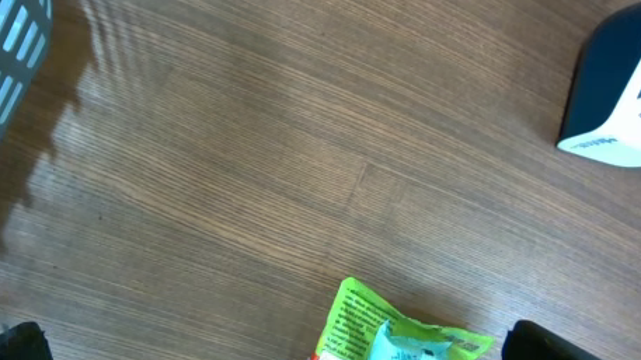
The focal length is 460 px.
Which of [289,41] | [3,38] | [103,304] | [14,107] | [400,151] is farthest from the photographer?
[400,151]

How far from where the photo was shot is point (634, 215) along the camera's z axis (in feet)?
1.430

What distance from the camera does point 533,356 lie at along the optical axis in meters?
0.088

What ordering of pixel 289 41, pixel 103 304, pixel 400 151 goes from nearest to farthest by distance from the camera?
pixel 103 304 < pixel 289 41 < pixel 400 151

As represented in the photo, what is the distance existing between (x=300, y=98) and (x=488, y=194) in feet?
0.581

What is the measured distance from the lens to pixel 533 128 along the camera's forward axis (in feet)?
1.321

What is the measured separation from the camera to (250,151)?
1.100 ft

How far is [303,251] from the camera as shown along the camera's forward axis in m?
0.348

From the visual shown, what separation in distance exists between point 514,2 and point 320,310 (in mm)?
300

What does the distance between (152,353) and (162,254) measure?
73mm

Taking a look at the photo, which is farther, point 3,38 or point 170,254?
point 170,254

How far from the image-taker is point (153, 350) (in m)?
0.318

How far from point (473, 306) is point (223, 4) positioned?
12.27 inches

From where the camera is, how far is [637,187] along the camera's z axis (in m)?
0.436

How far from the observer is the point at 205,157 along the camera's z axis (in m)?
0.326

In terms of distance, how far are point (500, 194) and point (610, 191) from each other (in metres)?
0.113

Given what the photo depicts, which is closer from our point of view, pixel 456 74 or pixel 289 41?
pixel 289 41

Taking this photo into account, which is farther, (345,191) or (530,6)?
(530,6)

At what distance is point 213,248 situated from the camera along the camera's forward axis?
0.329 metres

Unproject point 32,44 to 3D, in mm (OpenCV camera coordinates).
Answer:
(-169, -80, 253)

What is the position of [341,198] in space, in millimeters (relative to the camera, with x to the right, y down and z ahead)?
(15, 14, 356)

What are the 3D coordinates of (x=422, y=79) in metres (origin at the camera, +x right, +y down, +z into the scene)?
(0.080, -0.080, 0.372)

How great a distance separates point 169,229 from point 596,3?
0.409m
